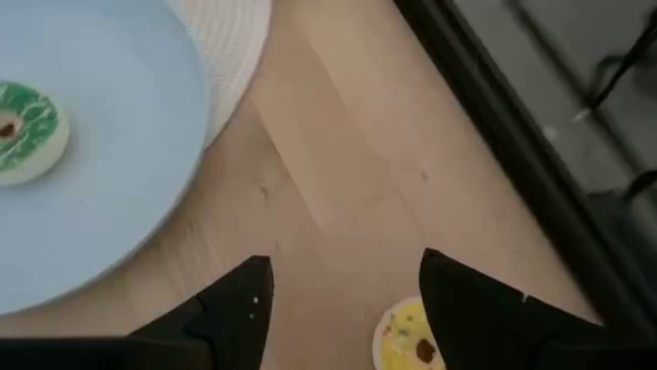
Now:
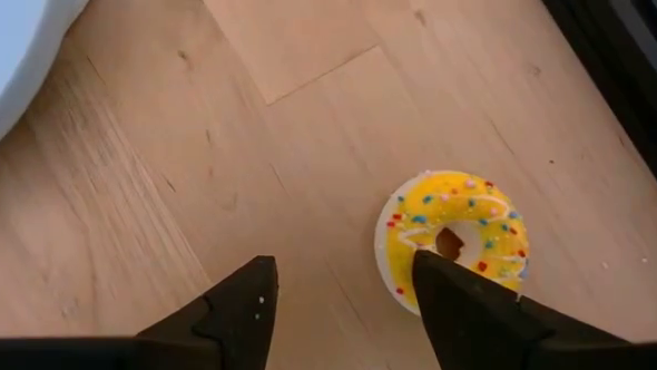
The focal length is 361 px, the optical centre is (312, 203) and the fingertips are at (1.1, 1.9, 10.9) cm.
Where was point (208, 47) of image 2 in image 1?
[280, 186]
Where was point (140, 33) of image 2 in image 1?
[235, 175]
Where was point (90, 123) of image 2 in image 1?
[197, 236]
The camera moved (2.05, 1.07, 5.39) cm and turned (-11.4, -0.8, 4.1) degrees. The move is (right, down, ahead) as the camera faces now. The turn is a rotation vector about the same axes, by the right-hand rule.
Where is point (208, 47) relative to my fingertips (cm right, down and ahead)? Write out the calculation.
In image 1: (280, 186)
Lens distortion: small
Corrected for the turn = (280, 186) rotated by (11.4, 0.8, -4.1) degrees = (280, 115)
Disparity in x = 280 - 208 = 72 px
Pixels from centre = 280 - 312 = -32 px
Depth = (focal length * move right - pixels from centre * move ahead) / disparity = (361 * 2.05 - (-32) * 5.39) / 72 = (740.05 - (-172.48)) / 72 = 912.53 / 72 = 12.7 cm
Right of the camera = (x - centre x) * depth / focal length = (208 - 312) * 12.7 / 361 = -3.7 cm
Down from the camera = (y - centre y) * depth / focal length = (47 - 203) * 12.7 / 361 = -5.5 cm
From the fingertips = (right, down, depth) - fingertips = (-3.7, -5.5, 12.7) - (1.1, 1.9, 10.9) = (-4.8, -7.4, 1.8) cm
Between the fingers? no
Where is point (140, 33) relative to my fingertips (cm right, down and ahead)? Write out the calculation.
In image 1: (235, 175)
Lens distortion: small
Corrected for the turn = (235, 175) rotated by (11.4, 0.8, -4.1) degrees = (233, 107)
Disparity in x = 233 - 140 = 93 px
Pixels from centre = 233 - 312 = -79 px
Depth = (focal length * move right - pixels from centre * move ahead) / disparity = (361 * 2.05 - (-79) * 5.39) / 93 = (740.05 - (-425.81)) / 93 = 1165.86 / 93 = 12.5 cm
Right of the camera = (x - centre x) * depth / focal length = (140 - 312) * 12.5 / 361 = -6.0 cm
Down from the camera = (y - centre y) * depth / focal length = (33 - 203) * 12.5 / 361 = -5.9 cm
From the fingertips = (right, down, depth) - fingertips = (-6.0, -5.9, 12.5) - (1.1, 1.9, 10.9) = (-7.1, -7.8, 1.6) cm
Between the fingers? no
